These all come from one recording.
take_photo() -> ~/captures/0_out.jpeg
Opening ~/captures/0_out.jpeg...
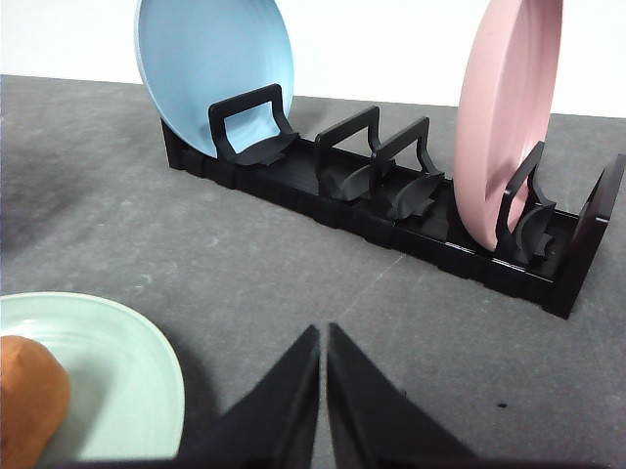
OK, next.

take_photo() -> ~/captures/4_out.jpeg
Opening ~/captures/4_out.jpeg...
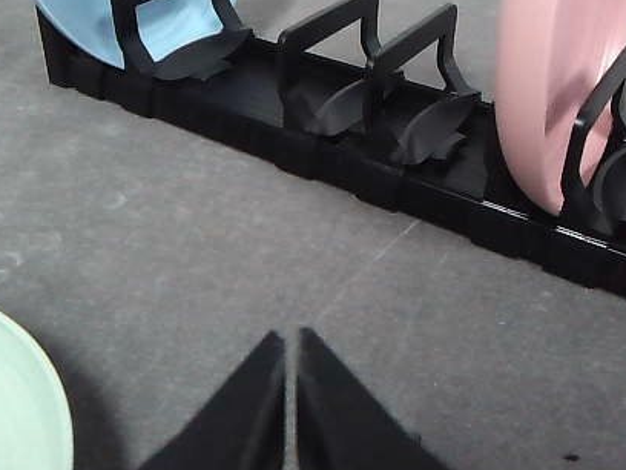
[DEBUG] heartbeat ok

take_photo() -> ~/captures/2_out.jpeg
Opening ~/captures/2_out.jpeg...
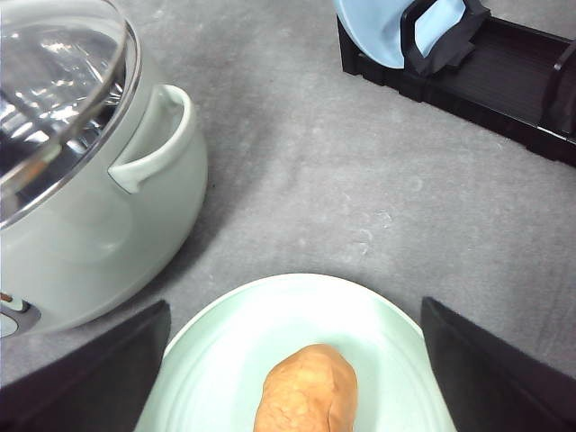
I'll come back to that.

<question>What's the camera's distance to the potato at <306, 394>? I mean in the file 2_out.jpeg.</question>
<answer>It's 21.3 cm away.</answer>
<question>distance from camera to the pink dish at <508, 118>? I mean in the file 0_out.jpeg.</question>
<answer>36.4 cm or so.</answer>
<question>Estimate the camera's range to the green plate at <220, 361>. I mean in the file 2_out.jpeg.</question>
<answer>I'd say 28.4 cm.</answer>
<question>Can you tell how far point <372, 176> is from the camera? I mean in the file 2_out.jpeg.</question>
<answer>34.8 cm.</answer>
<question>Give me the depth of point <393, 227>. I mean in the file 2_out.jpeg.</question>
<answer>The depth is 32.0 cm.</answer>
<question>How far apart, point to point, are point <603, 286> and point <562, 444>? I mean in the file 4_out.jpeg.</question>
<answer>9.4 cm</answer>
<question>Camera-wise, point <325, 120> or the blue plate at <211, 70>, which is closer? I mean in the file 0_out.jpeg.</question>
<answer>The blue plate at <211, 70>.</answer>
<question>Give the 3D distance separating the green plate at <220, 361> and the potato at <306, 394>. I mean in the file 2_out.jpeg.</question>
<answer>Looks like 9.1 cm.</answer>
